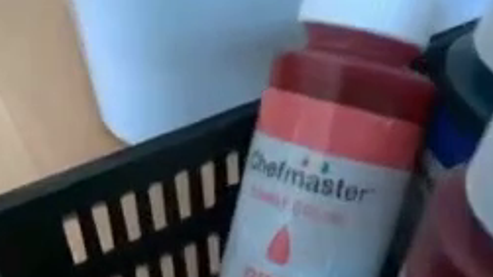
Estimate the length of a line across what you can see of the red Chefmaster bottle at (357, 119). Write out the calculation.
Actual size ≈ 3.2 cm
Edges: (264, 94), (421, 136)
Size in the image = √((421 − 264)² + (136 − 94)²) = 163 px
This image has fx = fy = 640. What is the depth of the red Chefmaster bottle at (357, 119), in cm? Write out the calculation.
Distance = focal length × actual size ÷ size in the image = 640 × 3.2 ÷ 163 = 12.6 cm
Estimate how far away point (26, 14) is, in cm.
26.7
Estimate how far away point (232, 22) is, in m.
0.18
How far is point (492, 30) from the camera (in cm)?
11.6
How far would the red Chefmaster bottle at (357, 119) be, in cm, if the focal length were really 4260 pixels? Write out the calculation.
Distance = focal length × actual size ÷ size in the image = 4260 × 3.2 ÷ 163 = 83.6 cm
